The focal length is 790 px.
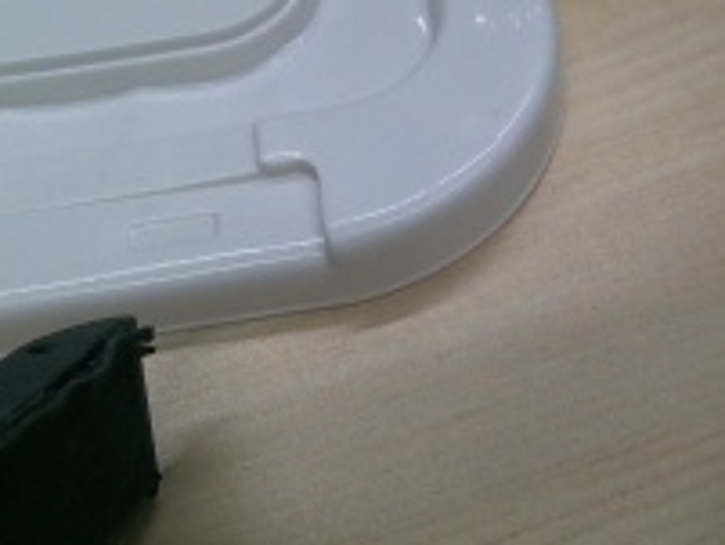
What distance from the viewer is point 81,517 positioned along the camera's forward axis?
76 mm

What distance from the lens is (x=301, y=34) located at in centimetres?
12.7

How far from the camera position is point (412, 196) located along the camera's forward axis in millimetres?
104

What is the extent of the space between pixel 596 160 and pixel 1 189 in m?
0.09

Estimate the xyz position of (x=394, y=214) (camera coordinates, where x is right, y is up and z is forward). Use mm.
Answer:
(5, 8, 104)

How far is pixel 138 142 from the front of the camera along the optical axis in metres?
0.12

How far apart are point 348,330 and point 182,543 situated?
34 millimetres

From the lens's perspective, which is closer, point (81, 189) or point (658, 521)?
point (658, 521)

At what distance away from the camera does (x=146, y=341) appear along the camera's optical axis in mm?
108

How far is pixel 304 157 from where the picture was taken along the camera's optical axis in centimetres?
11.0

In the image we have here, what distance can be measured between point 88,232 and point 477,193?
0.05 metres

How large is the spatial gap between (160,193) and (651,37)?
0.271 feet

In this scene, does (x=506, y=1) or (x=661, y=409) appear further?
(x=506, y=1)

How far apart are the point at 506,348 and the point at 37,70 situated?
8.0 cm

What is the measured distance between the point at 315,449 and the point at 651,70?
8.1 cm

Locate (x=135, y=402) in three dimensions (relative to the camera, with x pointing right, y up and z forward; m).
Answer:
(-0.024, -0.014, 0.085)

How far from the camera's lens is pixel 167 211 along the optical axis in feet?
0.36

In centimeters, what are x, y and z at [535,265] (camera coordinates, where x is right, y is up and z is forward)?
(2.5, 0.1, 11.1)

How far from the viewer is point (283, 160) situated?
11.0 cm

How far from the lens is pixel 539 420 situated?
0.10 meters
